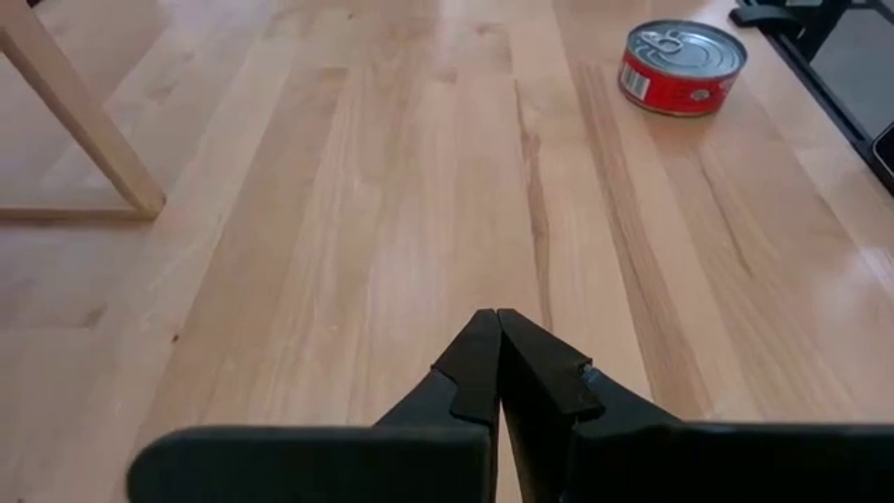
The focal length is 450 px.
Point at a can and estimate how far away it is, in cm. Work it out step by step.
Location: (685, 56)
Opposite edges: (625, 54), (733, 81)
Apparent size = √((733 - 625)² + (81 - 54)²) = 111 px
Real size ≈ 7.8 cm
Depth = focal length · real size / apparent size = 450 · 7.8 / 111 = 31.6 cm
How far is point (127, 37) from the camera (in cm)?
42.0
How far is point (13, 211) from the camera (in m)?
0.28
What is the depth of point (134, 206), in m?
0.27
